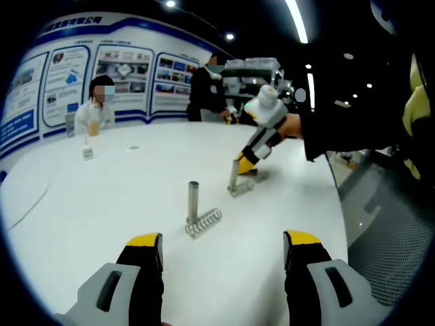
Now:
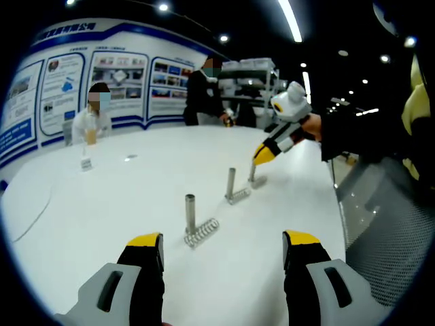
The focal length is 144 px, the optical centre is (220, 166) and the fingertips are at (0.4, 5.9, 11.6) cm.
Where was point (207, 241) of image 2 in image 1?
[209, 232]
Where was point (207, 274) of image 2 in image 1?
[208, 265]
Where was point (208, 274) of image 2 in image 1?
[209, 266]
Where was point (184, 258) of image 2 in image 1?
[185, 248]
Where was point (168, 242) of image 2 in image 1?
[169, 231]
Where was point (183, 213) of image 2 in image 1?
[184, 202]
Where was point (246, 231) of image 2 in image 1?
[248, 223]
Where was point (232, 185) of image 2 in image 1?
[235, 177]
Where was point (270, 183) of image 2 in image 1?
[273, 178]
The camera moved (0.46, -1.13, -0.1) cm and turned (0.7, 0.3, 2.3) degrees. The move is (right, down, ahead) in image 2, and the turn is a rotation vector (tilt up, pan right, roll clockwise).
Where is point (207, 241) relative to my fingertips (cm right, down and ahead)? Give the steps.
In image 1: (209, 232)
Lens distortion: small
With the camera's turn undone = (209, 232) rotated by (-0.7, -0.3, -2.3) degrees = (211, 235)
Disparity in y = 235 - 241 = -6 px, too small to triangulate
Depth by eye ≈ 16.7 cm
Right of the camera ≈ -1.7 cm
Down from the camera ≈ 9.6 cm
Offset = (right, down, depth) - fingertips = (-1.7, 9.6, 16.7) - (0.4, 5.9, 11.6) = (-2.1, 3.7, 5.1) cm
Between the fingers? no
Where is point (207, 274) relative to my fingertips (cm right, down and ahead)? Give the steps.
In image 1: (208, 265)
Lens distortion: too large to triangulate
Depth by eye ≈ 12.2 cm
Right of the camera ≈ -1.4 cm
Down from the camera ≈ 11.4 cm
Offset = (right, down, depth) - fingertips = (-1.4, 11.4, 12.2) - (0.4, 5.9, 11.6) = (-1.8, 5.5, 0.6) cm
Between the fingers? no
